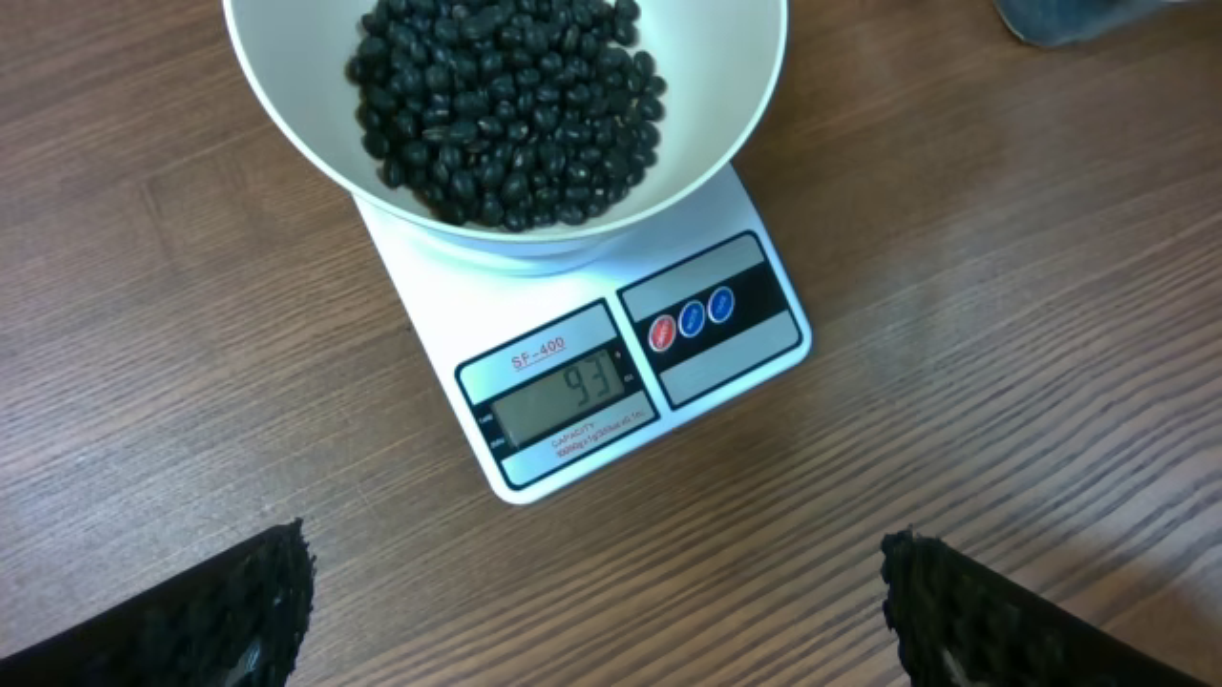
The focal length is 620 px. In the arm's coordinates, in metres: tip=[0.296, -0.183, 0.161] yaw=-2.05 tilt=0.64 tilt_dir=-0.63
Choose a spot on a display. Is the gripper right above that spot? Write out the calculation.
Display: at (583, 384)
Going straight down, the gripper lands at: (564, 493)
Gap right in the picture ≈ 0.006 m
Gap up in the picture ≈ 0.045 m
Picture right, in the arm's axes = (cos(yaw), sin(yaw)) = (cos(-2.05), sin(-2.05)) = (-0.461, -0.887)
Picture up, in the arm's axes = (-sin(yaw), cos(yaw)) = (0.887, -0.461)
Move = gap right × picture right + gap up × picture up = 0.006 × (-0.461, -0.887) + 0.045 × (0.887, -0.461) = (0.037, -0.026) m
Goal = tip + move = (0.296, -0.183) + (0.037, -0.026) = (0.333, -0.209) m
Length of the move = √(0.037² + (-0.026)²) = 0.045 m
Lined up (within 0.02 m)? 0.045 ≥ 0.02, so no
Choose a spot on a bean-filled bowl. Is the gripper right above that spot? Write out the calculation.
Bean-filled bowl: at (520, 121)
Going straight down, the gripper lands at: (564, 493)
Gap right in the picture ≈ -0.022 m
Gap up in the picture ≈ 0.141 m
Picture right, in the arm's axes = (cos(yaw), sin(yaw)) = (cos(-2.05), sin(-2.05)) = (-0.461, -0.887)
Picture up, in the arm's axes = (-sin(yaw), cos(yaw)) = (0.887, -0.461)
Move = gap right × picture right + gap up × picture up = -0.022 × (-0.461, -0.887) + 0.141 × (0.887, -0.461) = (0.135, -0.045) m
Goal = tip + move = (0.296, -0.183) + (0.135, -0.045) = (0.431, -0.228) m
Length of the move = √(0.135² + (-0.045)²) = 0.142 m
Lined up (within 0.02 m)? 0.142 ≥ 0.02, so no
